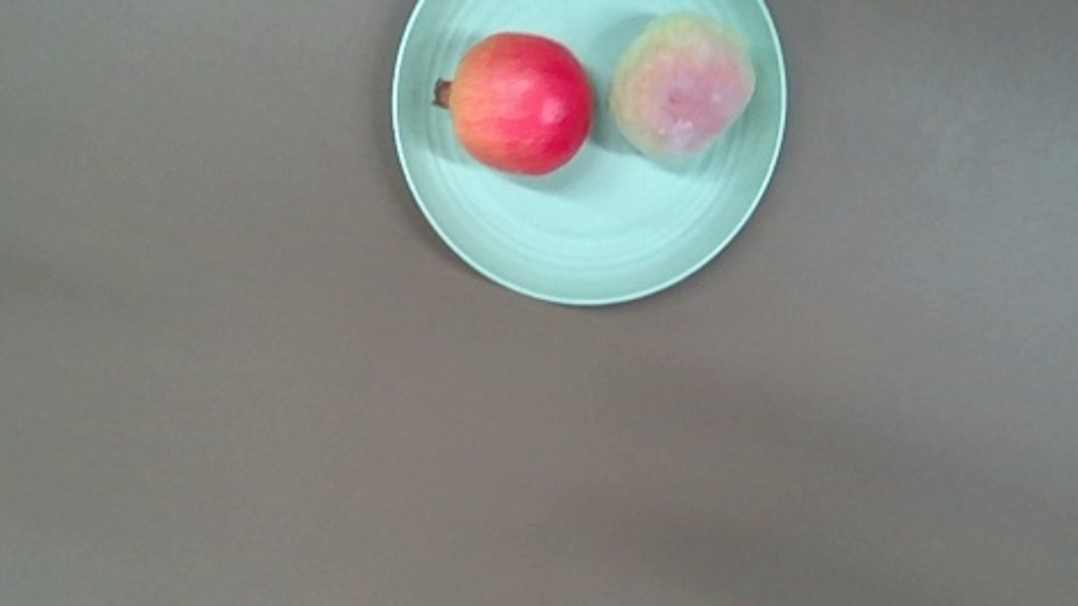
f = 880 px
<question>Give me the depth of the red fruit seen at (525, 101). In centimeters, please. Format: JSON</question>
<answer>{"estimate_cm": 44.6}</answer>
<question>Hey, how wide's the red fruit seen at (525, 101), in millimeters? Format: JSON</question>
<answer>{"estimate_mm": 78}</answer>
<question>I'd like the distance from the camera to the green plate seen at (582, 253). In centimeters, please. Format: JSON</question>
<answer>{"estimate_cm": 54.3}</answer>
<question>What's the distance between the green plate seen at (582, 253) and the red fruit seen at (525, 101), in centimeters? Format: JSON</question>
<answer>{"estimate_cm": 12.1}</answer>
